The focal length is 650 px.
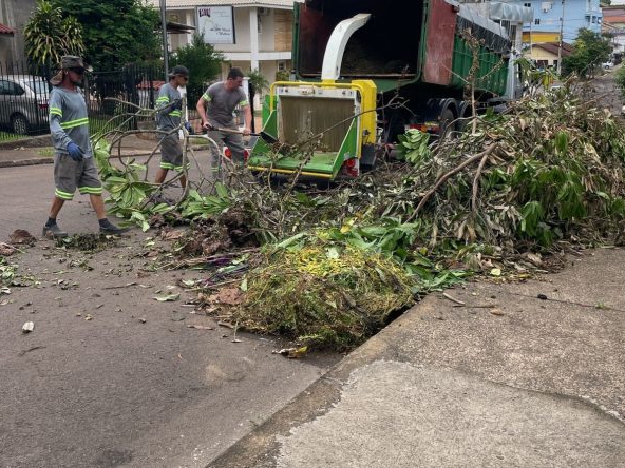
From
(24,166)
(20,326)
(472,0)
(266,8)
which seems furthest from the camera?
(266,8)

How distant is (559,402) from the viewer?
3.50 metres

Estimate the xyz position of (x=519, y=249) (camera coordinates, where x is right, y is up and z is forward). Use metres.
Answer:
(1.93, -0.14, 6.04)

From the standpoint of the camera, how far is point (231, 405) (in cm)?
365

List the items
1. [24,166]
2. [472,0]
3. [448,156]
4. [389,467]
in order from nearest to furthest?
[389,467] → [448,156] → [24,166] → [472,0]

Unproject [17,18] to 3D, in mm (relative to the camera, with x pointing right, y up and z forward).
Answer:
(-11303, 8269, 24937)

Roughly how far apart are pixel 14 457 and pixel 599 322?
378 cm

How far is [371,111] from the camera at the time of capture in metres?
7.88

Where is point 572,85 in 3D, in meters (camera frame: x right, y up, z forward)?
(3.30, 1.88, 8.27)

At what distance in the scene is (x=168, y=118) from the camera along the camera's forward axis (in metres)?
8.98

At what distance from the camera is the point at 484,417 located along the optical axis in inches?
132

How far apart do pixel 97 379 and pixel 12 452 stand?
794 mm

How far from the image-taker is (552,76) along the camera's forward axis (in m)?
8.83

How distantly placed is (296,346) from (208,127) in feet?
16.3

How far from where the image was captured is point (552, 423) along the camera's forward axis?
130 inches

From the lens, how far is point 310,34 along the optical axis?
10883 mm

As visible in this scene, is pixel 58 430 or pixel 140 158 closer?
pixel 58 430

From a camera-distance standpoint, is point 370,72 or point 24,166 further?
point 24,166

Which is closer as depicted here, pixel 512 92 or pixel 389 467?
pixel 389 467

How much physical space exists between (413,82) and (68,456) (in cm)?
787

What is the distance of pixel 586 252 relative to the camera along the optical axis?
6.39 m

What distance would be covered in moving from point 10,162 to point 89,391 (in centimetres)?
1138

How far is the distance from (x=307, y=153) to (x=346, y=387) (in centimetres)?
439
